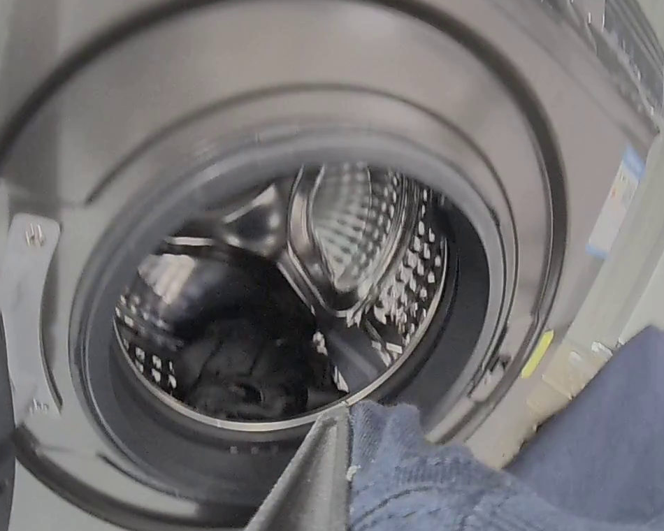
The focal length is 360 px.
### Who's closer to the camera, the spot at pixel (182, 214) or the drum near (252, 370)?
The spot at pixel (182, 214).

